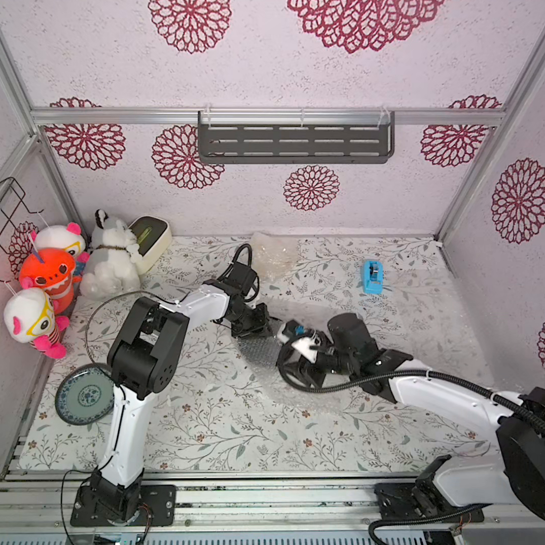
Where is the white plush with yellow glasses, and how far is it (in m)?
(30, 317), 0.819 m
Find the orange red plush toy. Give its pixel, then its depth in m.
(49, 270), 0.907 m
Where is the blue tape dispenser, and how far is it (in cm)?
(373, 272), 110.4 cm
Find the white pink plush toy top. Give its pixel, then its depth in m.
(69, 237), 0.960 m
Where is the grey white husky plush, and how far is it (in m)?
(112, 270), 1.003 m
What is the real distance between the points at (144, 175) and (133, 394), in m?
0.711
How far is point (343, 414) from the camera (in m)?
0.872
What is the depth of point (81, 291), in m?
1.016
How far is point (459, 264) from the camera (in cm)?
122.3
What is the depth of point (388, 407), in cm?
89.0
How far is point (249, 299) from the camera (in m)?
0.919
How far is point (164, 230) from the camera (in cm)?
116.5
